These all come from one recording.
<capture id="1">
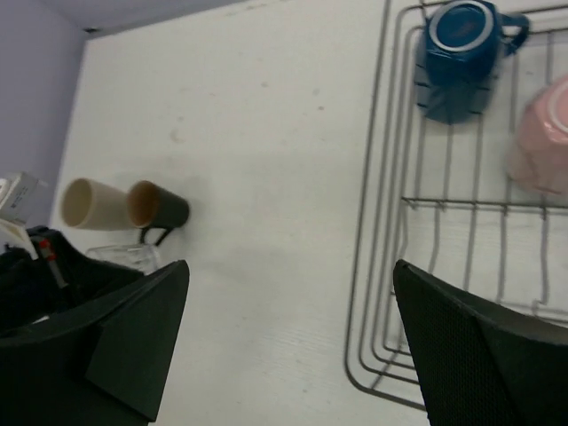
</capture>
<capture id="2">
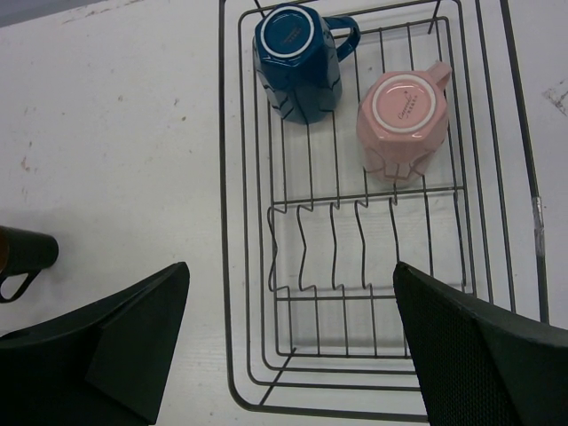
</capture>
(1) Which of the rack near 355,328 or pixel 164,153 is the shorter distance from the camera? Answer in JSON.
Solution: {"answer": "rack near 355,328"}
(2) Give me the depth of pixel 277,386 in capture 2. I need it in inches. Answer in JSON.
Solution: {"answer_in": 15.7}
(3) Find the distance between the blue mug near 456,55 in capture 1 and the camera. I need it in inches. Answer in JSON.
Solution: {"answer_in": 11.5}
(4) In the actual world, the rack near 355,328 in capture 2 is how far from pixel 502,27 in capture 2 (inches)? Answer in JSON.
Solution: {"answer_in": 14.8}
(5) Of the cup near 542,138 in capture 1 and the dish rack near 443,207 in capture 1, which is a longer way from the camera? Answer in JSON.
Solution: {"answer": "dish rack"}
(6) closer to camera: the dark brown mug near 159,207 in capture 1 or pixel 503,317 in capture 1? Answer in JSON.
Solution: {"answer": "pixel 503,317 in capture 1"}
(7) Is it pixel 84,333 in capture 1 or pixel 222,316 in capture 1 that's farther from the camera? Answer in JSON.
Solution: {"answer": "pixel 222,316 in capture 1"}
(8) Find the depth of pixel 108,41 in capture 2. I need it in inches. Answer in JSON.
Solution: {"answer_in": 19.9}
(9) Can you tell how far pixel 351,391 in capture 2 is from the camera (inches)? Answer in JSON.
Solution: {"answer_in": 15.0}
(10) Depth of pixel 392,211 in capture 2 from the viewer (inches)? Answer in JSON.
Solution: {"answer_in": 15.7}
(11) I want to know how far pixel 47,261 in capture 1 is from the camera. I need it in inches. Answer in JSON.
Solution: {"answer_in": 12.0}
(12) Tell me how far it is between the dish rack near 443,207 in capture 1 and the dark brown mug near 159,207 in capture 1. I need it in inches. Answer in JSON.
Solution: {"answer_in": 14.5}
